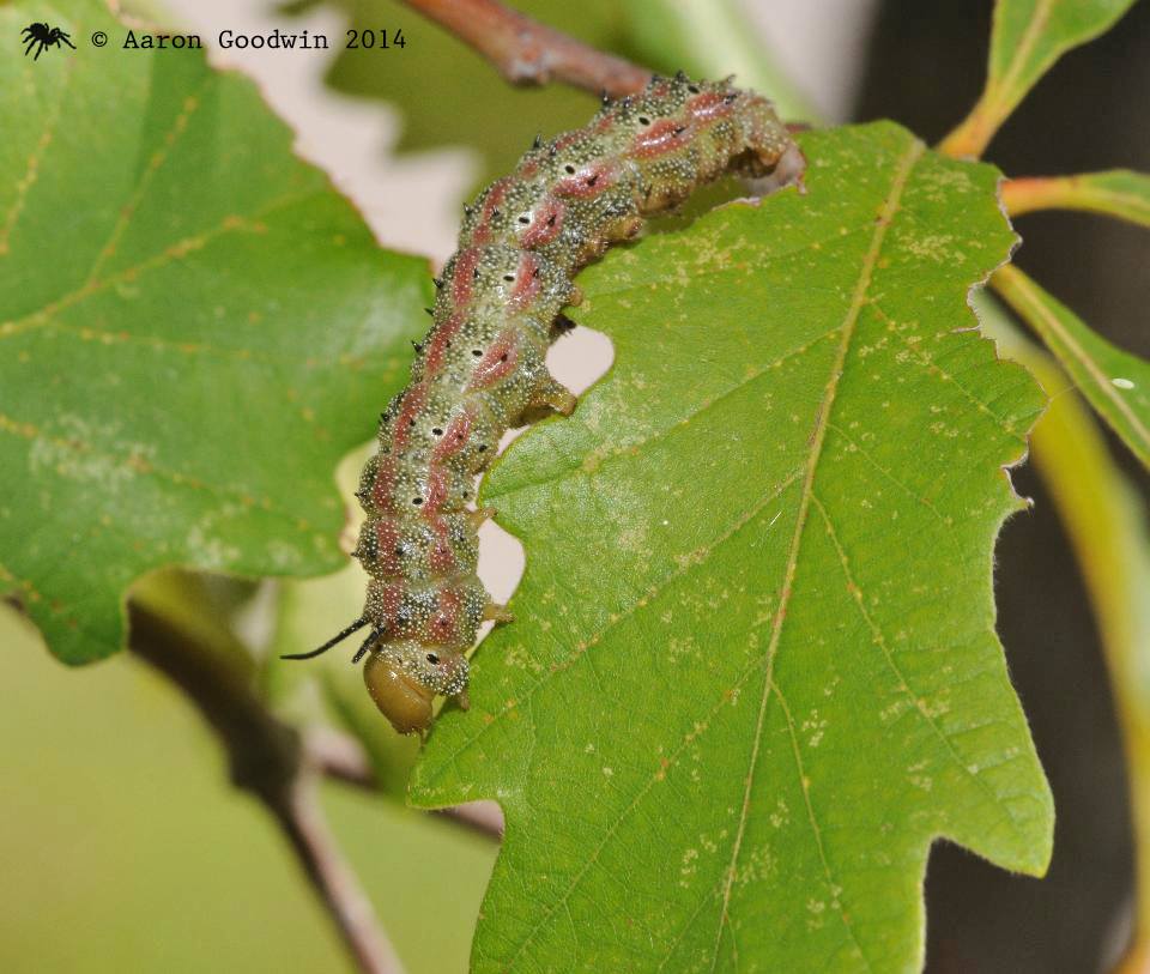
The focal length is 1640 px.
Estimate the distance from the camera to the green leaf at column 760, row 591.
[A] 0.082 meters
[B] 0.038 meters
A

